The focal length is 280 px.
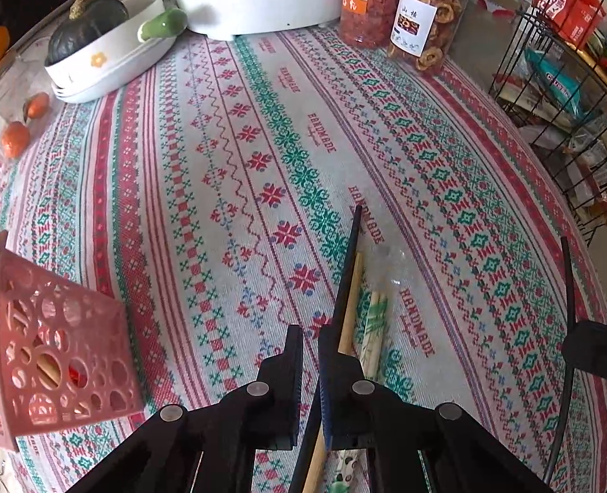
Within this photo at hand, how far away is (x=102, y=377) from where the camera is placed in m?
0.101

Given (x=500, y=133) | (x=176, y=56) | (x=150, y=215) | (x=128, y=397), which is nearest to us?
(x=128, y=397)

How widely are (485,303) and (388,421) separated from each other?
12.6 centimetres

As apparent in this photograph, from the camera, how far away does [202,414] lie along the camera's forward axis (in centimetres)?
6.6

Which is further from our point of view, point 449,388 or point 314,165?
point 314,165

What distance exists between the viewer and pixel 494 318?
141mm

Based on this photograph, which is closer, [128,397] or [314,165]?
[128,397]

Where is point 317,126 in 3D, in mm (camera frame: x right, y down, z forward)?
(10, -89, 195)

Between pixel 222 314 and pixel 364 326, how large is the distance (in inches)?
3.07

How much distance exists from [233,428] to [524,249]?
8.21 inches

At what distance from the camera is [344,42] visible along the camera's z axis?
0.248 meters

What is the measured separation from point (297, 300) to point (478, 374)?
118 mm

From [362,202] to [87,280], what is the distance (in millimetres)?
194

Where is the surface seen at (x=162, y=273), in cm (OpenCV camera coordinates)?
(-8.6, 1.6, 15.5)

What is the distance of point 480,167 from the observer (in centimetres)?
18.3

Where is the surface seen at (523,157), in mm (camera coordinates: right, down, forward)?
(197, -85, 187)

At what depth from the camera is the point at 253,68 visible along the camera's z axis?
0.734 ft

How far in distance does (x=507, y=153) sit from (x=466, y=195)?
8.0 centimetres

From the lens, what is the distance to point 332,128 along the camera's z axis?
0.638 feet

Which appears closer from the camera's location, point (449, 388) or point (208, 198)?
point (449, 388)

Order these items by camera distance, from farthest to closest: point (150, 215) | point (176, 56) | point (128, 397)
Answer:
point (176, 56), point (150, 215), point (128, 397)

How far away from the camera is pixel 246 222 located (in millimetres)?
167

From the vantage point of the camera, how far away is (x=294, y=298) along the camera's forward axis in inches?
5.90
